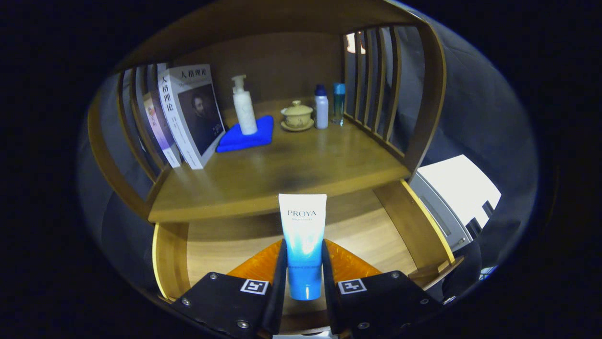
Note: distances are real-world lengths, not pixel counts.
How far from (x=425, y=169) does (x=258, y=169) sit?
0.533 meters

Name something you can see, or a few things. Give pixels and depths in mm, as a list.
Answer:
- white-and-blue plastic tube [303, 241]: 124 mm
- open wooden drawer [222, 244]: 274 mm

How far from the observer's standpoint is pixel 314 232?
0.411ft

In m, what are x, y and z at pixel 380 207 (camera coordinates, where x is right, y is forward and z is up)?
(0.189, 0.332, -0.101)

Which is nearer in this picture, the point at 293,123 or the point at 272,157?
the point at 272,157

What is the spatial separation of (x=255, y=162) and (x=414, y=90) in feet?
3.247

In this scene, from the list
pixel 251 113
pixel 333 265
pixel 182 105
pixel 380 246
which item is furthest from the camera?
pixel 251 113

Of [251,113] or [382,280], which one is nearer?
[382,280]

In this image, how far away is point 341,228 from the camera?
30.2cm

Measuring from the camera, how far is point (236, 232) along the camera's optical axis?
29.9 cm

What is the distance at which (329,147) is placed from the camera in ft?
1.083

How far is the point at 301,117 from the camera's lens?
357mm

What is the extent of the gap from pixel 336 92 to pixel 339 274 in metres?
0.419

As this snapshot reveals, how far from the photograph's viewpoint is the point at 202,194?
9.44 inches

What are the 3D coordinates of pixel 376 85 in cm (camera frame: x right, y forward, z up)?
(16.8, 27.4, 21.9)

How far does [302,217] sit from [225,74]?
18.14 inches

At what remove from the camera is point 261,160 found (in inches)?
12.04

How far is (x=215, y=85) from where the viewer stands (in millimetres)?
341
